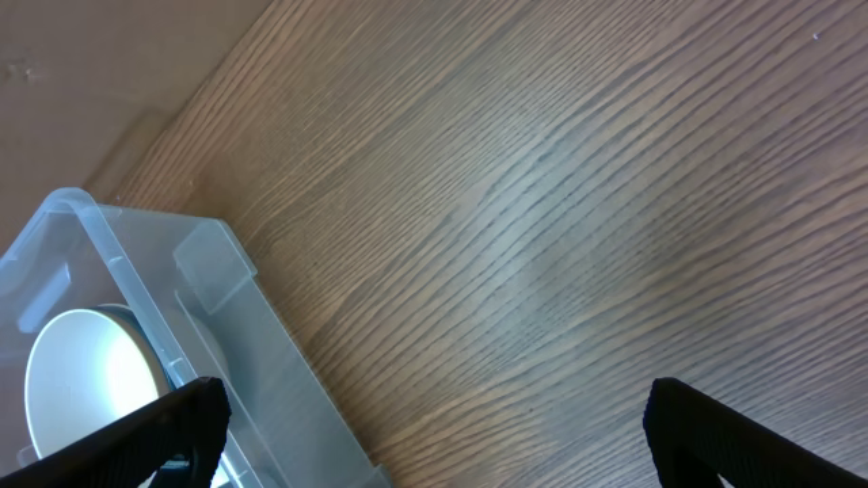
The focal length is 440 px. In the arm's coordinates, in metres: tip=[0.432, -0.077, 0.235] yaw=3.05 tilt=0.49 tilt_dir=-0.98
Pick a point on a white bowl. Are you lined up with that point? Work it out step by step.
White bowl: at (95, 378)
Going straight down, the gripper lands at: (538, 274)
Gap right in the image ~ -0.373 m
Gap up in the image ~ -0.103 m
Image right, in the arm's axes = (cos(yaw), sin(yaw)) = (cos(3.05), sin(3.05)) = (-0.996, 0.091)
Image up, in the arm's axes = (-sin(yaw), cos(yaw)) = (-0.091, -0.996)
Move = gap right * image right + gap up * image up = -0.373 * (-0.996, 0.091) + (-0.103) * (-0.091, -0.996) = (0.381, 0.069) m
Goal = tip + move = (0.432, -0.077) + (0.381, 0.069) = (0.813, -0.008) m
Distance to move = sqrt(0.381**2 + 0.069**2) = 0.387 m
Lined up (within 0.02 m)? 0.387 >= 0.02, so no
